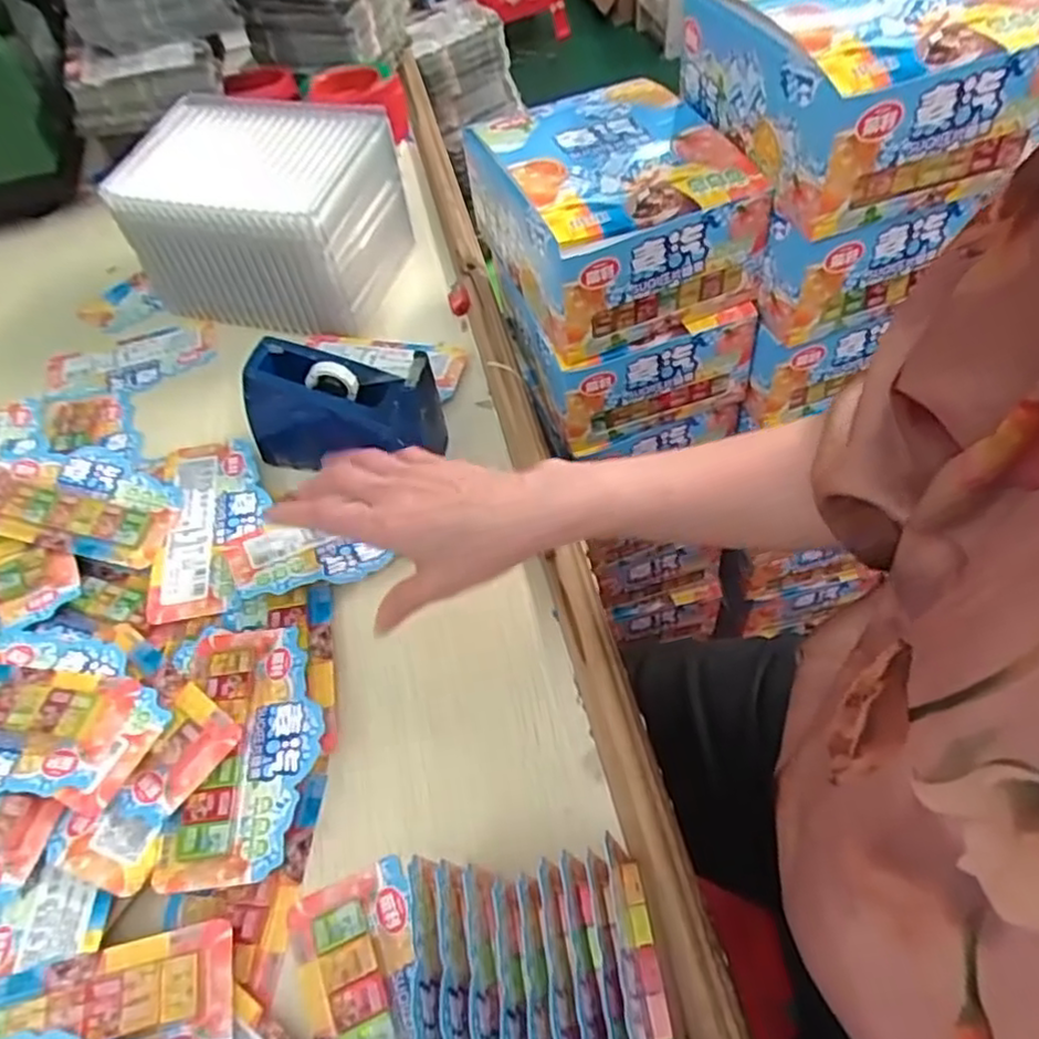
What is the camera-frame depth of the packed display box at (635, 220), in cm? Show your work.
Edges: (490, 252), (755, 164)
Actual size across the view ~ 20.7 cm
Size in the image = sqrt((755 - 490)**2 + (252 - 164)**2) = 279 px
Focal length ~ 740 px
Depth = focal length * actual size / size in the image = 740 * 20.7 / 279 = 54.9 cm
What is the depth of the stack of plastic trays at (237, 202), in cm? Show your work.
Edges: (98, 193), (405, 193)
Actual size across the view ~ 27.1 cm
Size in the image = 405 - 98 = 307 px
Depth = focal length * actual size / size in the image = 740 * 27.1 / 307 = 65.3 cm
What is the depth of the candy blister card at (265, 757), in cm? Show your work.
Edges: (272, 629), (223, 889)
Actual size across the view ~ 14.8 cm
Size in the image = sqrt((272 - 223)**2 + (889 - 629)**2) = 265 px
Depth = focal length * actual size / size in the image = 740 * 14.8 / 265 = 41.3 cm
